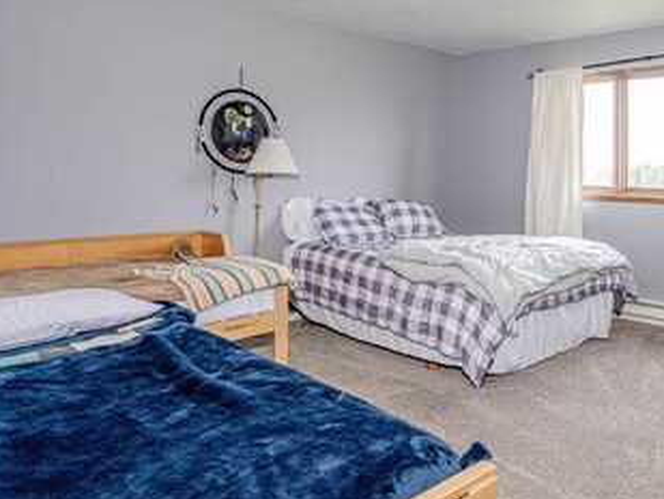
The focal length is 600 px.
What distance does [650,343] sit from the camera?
13.1 ft

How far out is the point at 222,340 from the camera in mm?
2382

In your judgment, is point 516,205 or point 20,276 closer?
point 20,276

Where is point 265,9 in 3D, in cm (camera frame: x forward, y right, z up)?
(452, -48, 182)

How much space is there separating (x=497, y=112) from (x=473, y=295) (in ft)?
9.07

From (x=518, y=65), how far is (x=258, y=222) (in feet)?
9.15

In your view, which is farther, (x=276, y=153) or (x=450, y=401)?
(x=276, y=153)

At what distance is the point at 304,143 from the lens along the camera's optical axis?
4905mm

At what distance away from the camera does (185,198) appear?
4432 mm

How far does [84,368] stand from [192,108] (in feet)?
8.43

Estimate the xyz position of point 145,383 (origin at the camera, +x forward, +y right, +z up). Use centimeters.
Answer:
(203, -53, -39)

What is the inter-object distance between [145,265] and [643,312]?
11.9 feet

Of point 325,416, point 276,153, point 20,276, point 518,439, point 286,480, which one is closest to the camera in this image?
point 286,480

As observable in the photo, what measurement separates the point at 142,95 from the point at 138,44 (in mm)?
332

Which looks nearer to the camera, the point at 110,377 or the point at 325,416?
the point at 325,416

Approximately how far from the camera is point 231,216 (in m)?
4.66

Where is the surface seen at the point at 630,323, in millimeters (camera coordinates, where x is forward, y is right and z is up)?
(4478, 2390, -606)

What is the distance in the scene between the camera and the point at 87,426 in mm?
1727

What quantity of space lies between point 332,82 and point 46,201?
223 cm

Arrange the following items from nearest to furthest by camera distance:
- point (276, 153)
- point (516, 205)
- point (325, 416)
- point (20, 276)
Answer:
point (325, 416) → point (20, 276) → point (276, 153) → point (516, 205)

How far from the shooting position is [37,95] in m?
3.84

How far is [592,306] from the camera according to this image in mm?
4001

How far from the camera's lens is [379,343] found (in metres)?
4.19
